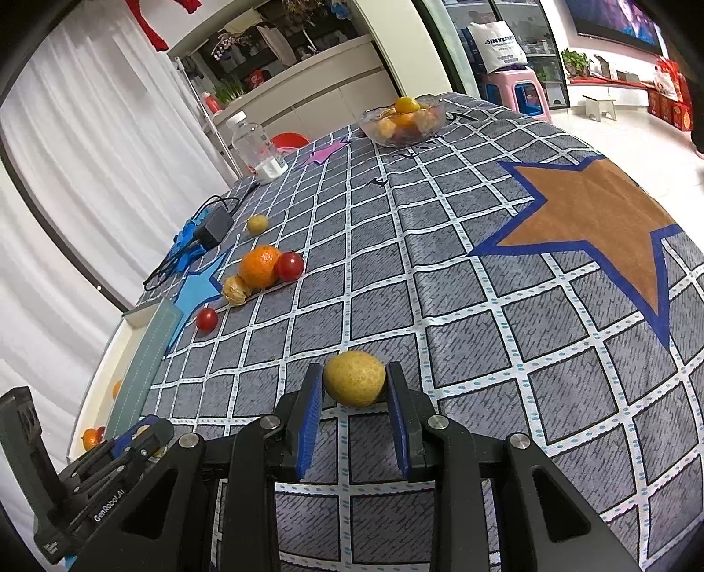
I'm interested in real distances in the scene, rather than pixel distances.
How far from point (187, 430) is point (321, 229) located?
0.697 feet

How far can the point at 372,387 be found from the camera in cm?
10.6

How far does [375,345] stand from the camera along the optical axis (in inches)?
5.64

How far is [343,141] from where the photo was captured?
440mm

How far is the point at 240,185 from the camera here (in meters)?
0.592

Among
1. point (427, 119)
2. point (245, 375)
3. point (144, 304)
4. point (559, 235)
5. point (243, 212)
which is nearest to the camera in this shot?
point (559, 235)

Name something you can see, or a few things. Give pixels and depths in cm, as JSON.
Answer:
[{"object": "yellow-brown round fruit", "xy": [354, 379], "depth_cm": 10.5}]

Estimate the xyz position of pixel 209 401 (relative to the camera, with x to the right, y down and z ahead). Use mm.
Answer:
(-108, 74, 172)

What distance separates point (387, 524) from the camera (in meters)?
0.083

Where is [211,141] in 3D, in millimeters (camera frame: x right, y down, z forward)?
(-873, -970, 1282)

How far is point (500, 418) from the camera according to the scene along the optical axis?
93 millimetres

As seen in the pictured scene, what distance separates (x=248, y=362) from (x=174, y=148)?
150.6cm

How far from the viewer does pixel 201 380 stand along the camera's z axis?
0.624 ft

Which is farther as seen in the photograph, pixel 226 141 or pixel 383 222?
pixel 226 141

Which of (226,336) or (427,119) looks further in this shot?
(427,119)

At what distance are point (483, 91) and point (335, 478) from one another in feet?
6.016

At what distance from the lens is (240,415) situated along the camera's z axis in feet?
0.496

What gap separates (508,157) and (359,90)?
55.39 inches
